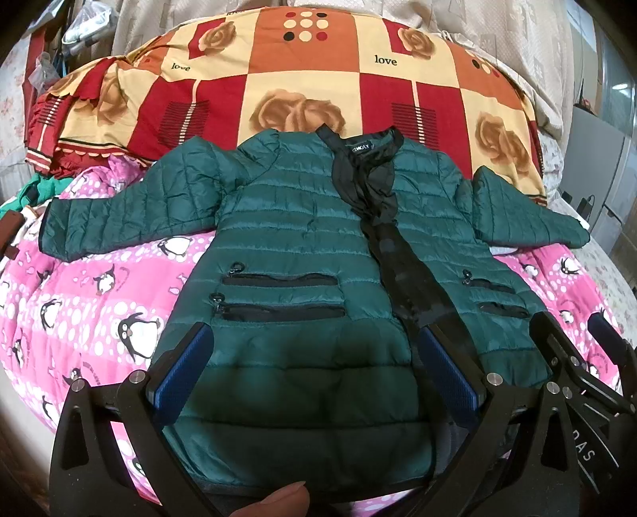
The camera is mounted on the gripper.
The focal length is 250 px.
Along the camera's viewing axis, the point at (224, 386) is 0.137 m out.
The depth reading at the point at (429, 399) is 0.134 m.
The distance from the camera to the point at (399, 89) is 0.437 m.
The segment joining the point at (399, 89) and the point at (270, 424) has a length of 0.622 m.
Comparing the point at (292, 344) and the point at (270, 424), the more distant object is the point at (292, 344).
